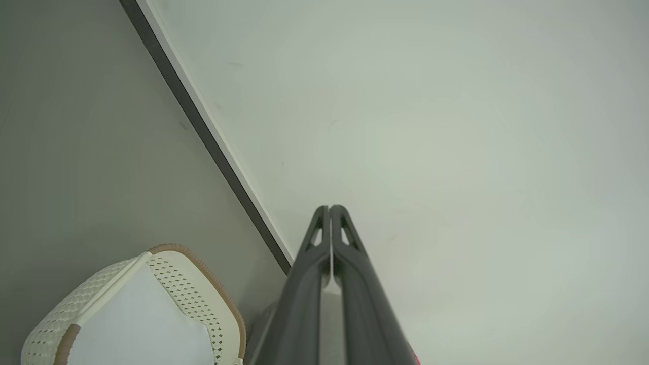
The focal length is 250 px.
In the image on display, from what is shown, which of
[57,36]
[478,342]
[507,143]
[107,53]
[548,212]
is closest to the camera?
[57,36]

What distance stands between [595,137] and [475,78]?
0.344 m

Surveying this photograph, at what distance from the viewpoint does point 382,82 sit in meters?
0.566

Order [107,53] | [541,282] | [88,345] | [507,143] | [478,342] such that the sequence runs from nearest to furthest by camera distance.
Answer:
[88,345] < [107,53] < [507,143] < [541,282] < [478,342]

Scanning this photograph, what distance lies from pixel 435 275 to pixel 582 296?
55.3cm

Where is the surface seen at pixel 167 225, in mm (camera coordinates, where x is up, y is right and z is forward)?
(-75, -358, 557)

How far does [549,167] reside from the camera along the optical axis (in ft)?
2.024

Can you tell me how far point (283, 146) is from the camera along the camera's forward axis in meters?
0.692

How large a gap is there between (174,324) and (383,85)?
26.51 inches

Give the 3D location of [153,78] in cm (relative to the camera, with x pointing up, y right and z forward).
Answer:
(28.6, -42.4, 59.8)

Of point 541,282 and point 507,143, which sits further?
point 541,282

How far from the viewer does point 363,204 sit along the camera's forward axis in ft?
2.497

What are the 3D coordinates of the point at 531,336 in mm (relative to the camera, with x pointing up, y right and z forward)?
(-620, 897, 1014)

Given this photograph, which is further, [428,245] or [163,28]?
[428,245]

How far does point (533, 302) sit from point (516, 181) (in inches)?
22.72

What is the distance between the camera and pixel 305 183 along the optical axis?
75.0 cm

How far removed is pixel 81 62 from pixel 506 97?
0.887 m

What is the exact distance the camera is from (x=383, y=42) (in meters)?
0.522

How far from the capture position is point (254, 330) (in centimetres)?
70.6

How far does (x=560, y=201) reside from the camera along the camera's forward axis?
2.179 feet

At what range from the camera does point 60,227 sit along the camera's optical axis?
372 millimetres

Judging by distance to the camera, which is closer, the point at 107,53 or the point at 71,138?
the point at 71,138

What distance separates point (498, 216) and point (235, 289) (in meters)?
0.807
